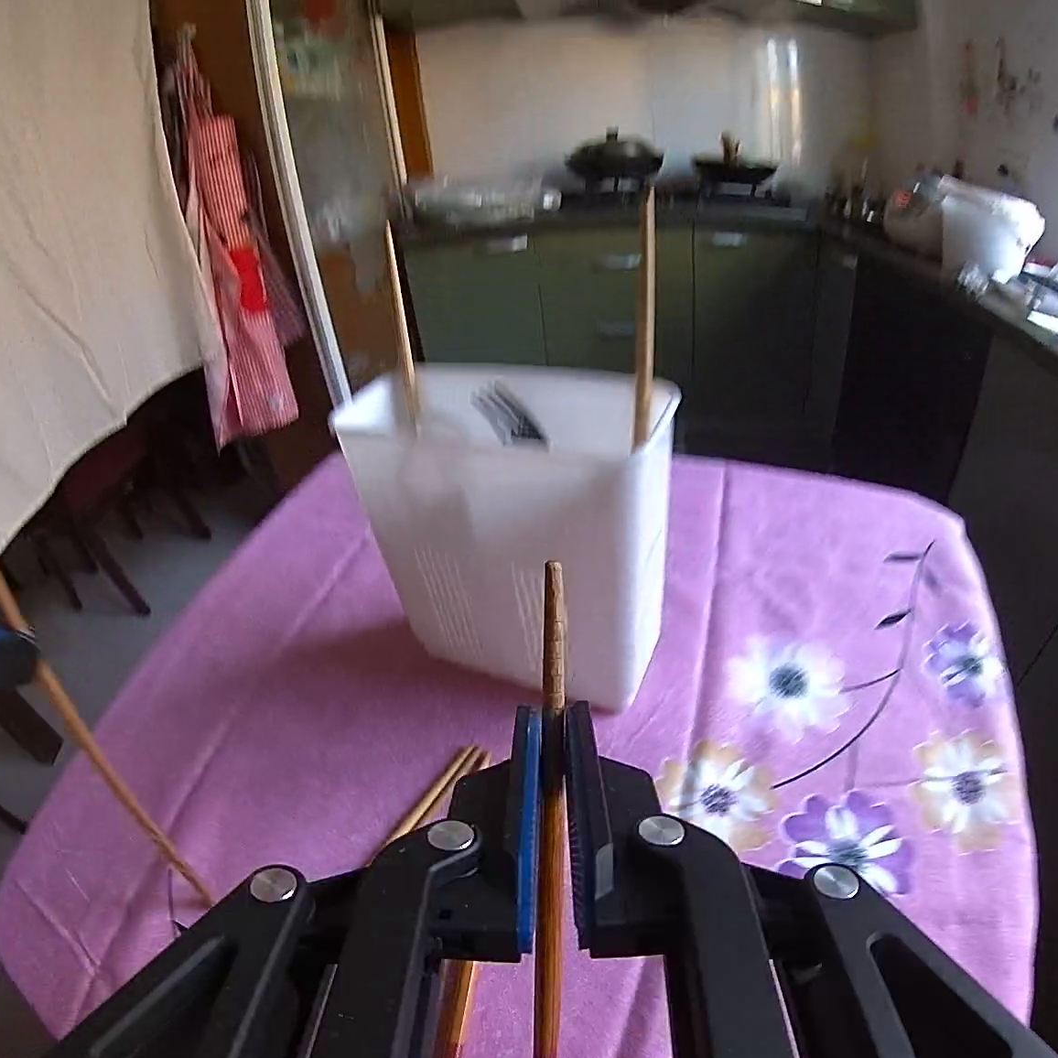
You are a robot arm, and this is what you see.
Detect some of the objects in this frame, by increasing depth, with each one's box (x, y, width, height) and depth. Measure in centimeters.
- white plastic bucket: [331, 365, 349, 345]; 23.5 cm
- metal fork: [472, 383, 75, 64]; 25.0 cm
- red striped apron: [176, 39, 127, 408]; 110.5 cm
- wooden chair: [28, 425, 123, 192]; 134.5 cm
- gas stove: [561, 177, 248, 34]; 155.4 cm

